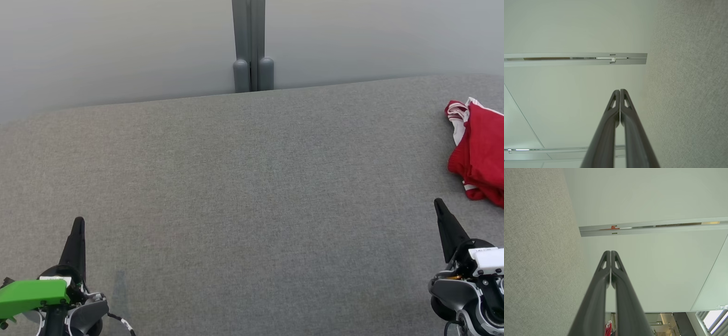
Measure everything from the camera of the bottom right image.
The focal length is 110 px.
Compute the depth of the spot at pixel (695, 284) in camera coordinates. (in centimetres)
Depth: 99 centimetres.
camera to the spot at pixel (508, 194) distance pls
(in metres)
Its depth is about 0.14 metres.
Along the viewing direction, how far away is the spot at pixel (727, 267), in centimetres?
Maybe 88 centimetres.
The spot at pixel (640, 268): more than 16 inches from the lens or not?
Yes.
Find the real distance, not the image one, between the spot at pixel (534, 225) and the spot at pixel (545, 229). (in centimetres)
My estimate is 3 centimetres.
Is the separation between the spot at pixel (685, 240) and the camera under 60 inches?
Yes.
